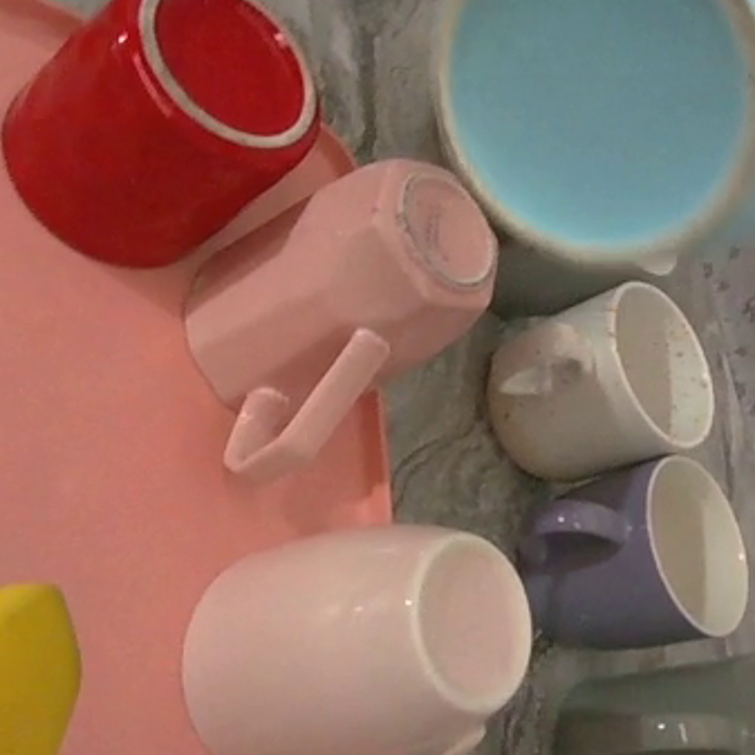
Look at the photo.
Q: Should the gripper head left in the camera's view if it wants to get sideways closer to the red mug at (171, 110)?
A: yes
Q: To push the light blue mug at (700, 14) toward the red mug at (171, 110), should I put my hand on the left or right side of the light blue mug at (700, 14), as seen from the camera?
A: right
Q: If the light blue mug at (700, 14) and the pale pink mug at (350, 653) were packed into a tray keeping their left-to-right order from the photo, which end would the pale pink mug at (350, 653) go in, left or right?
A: left
